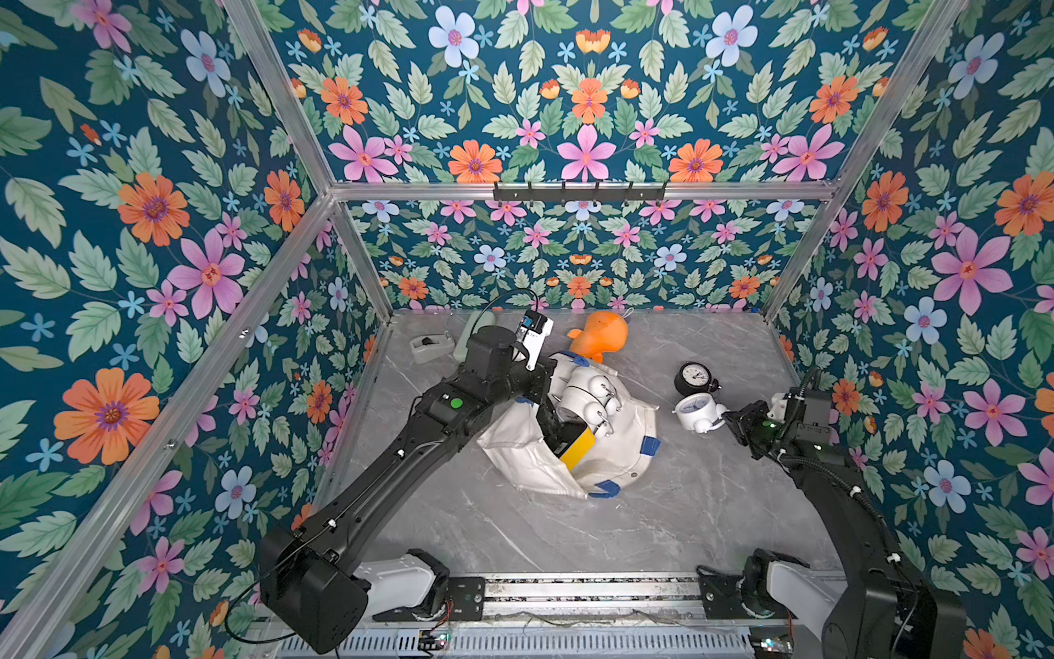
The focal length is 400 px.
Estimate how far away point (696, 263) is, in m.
1.144
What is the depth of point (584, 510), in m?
0.868
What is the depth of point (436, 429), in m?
0.503
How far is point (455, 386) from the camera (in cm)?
58.2
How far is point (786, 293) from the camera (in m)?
1.180
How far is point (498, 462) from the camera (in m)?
0.859
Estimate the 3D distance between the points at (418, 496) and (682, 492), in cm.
58.3
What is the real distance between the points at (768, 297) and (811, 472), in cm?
79.1
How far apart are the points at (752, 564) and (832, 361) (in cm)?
58.7
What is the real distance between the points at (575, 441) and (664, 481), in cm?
23.6
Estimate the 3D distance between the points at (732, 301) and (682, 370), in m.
0.361
